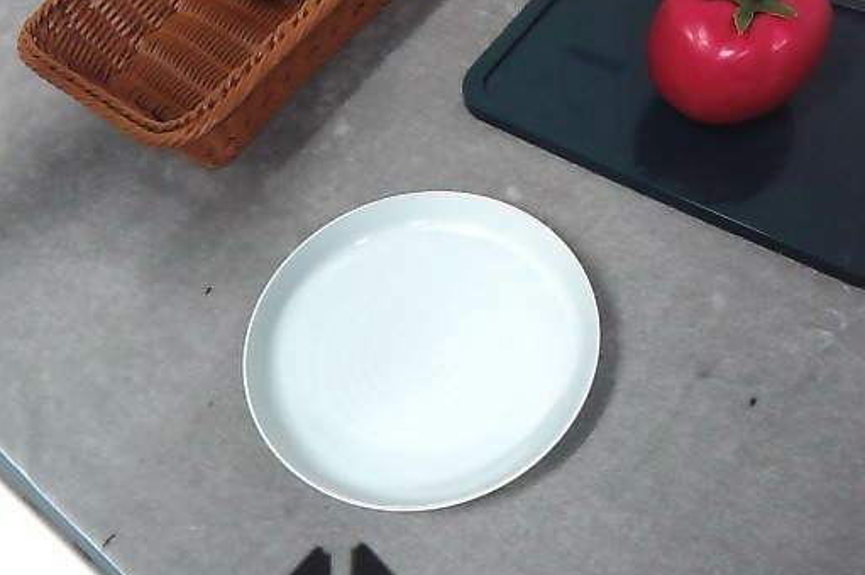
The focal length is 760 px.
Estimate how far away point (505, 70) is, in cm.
47.1
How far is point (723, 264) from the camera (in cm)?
38.7
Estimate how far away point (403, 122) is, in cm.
48.1
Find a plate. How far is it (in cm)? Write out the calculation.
Location: (424, 347)
Edge pixels: (260, 432), (582, 271)
Size in pixels = sqrt((582 - 260)^2 + (432 - 271)^2) = 360 px
Real size ≈ 18.5 cm
Depth = focal length * real size / size in pixels = 760 * 18.5 / 360 = 39.1 cm
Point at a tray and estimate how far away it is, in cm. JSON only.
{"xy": [595, 104], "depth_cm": 44.3}
